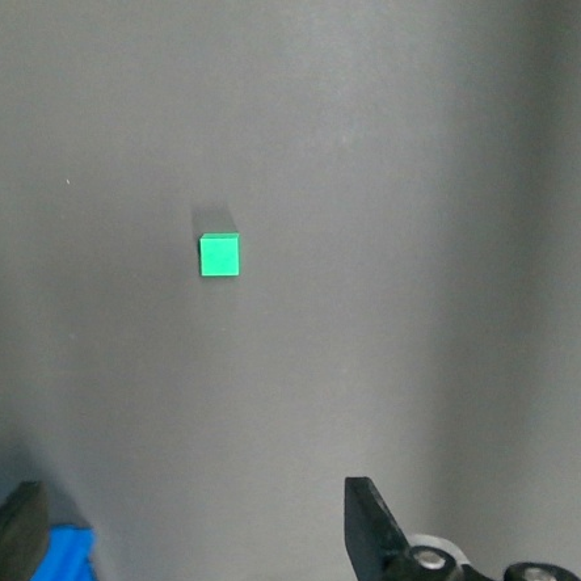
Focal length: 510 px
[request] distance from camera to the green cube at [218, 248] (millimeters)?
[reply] Approximately 474 millimeters.
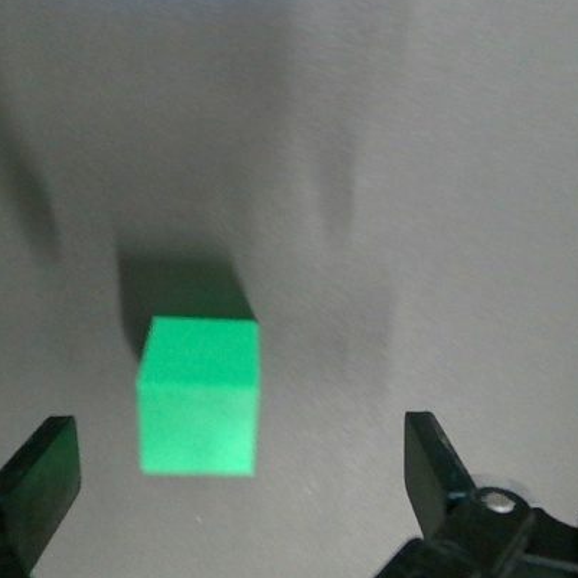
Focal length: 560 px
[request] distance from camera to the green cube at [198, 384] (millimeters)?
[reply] Approximately 162 millimeters.
